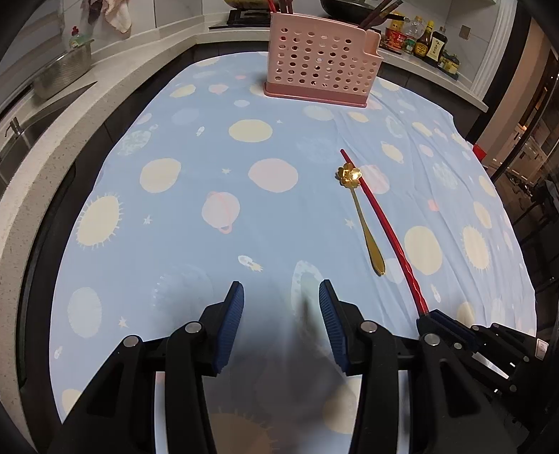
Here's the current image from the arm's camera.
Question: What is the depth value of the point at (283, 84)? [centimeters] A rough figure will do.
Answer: roughly 30 centimeters

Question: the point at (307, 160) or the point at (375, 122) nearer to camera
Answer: the point at (307, 160)

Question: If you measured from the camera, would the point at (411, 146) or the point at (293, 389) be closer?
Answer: the point at (293, 389)

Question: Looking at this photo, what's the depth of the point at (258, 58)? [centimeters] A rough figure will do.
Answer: roughly 39 centimeters

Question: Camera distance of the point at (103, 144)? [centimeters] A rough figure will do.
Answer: roughly 25 centimeters

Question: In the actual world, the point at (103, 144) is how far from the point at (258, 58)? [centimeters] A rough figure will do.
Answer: roughly 37 centimeters

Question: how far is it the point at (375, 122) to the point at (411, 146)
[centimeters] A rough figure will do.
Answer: roughly 7 centimeters

